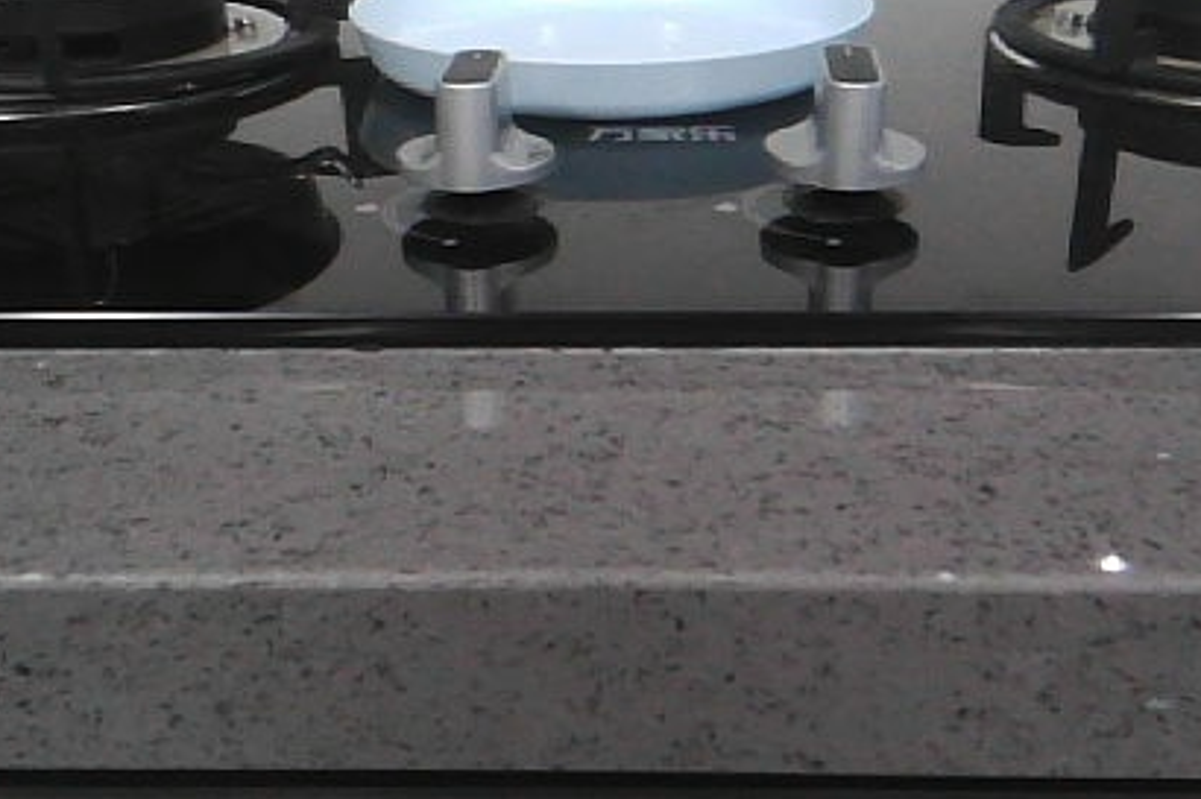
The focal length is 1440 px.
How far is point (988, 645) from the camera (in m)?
0.24
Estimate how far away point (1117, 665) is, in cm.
23.9
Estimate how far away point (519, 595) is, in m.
0.24
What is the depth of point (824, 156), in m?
0.35
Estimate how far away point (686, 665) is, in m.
0.24
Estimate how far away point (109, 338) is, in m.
0.32
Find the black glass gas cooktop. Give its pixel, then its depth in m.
(862, 209), 0.362 m
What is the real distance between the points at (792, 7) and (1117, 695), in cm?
36.5
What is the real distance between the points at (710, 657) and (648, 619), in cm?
1.3
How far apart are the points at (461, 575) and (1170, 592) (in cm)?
11.5
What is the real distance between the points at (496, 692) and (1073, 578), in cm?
9.7
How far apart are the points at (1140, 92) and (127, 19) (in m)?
0.34
